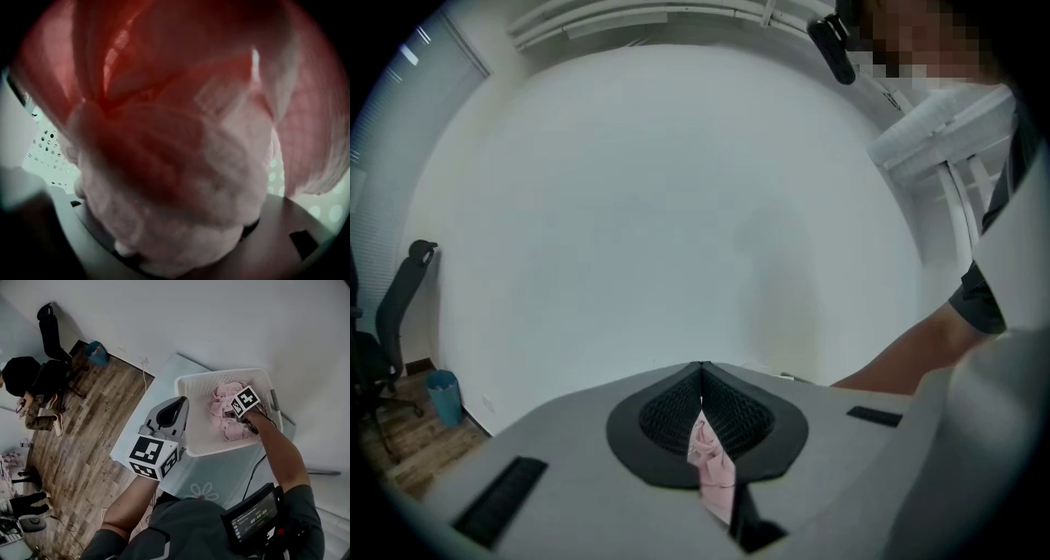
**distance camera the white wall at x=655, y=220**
33.4 cm

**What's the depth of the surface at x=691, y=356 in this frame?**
32.9 cm

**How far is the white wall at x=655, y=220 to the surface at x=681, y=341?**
26.2 cm

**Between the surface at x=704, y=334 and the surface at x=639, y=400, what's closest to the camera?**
The surface at x=639, y=400

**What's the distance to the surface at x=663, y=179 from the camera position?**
34.1 cm

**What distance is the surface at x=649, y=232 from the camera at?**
33.1 cm

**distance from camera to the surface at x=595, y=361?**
30.4 cm

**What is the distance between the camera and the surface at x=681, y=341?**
32.9 cm

